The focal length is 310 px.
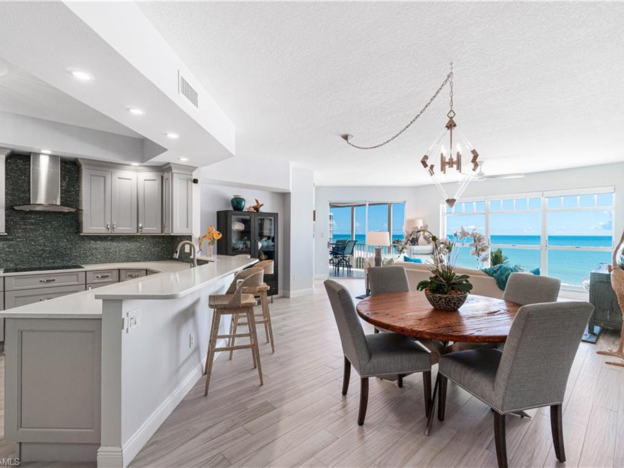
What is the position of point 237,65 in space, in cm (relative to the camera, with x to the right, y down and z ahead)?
(-57, -130, 240)

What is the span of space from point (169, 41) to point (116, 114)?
34.1 inches

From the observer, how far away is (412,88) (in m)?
2.70

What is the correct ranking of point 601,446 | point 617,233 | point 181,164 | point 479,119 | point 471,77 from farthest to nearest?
1. point 617,233
2. point 181,164
3. point 479,119
4. point 471,77
5. point 601,446

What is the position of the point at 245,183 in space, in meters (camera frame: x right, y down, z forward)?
(-1.11, -0.85, 5.22)

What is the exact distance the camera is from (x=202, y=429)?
203 cm

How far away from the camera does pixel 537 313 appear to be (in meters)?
1.44

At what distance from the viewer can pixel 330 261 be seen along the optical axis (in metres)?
9.75

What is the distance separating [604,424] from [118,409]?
9.98 ft

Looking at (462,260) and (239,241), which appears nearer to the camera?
(239,241)

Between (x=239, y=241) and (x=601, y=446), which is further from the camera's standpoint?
(x=239, y=241)

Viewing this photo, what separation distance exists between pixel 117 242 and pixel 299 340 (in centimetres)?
295

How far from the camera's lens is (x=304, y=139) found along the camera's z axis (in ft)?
14.2

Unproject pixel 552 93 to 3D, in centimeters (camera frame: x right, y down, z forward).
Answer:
(222, -129, 275)

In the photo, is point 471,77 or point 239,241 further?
point 239,241

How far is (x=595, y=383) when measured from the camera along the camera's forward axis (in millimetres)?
2550

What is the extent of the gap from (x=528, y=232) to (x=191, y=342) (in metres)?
7.15

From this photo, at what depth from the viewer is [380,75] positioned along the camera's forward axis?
8.20ft

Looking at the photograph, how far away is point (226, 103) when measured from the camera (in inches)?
123

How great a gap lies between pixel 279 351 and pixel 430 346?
178 centimetres

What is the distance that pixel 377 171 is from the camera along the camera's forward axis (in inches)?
259

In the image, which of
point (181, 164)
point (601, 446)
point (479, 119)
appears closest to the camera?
point (601, 446)

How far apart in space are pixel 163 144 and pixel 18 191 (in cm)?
192
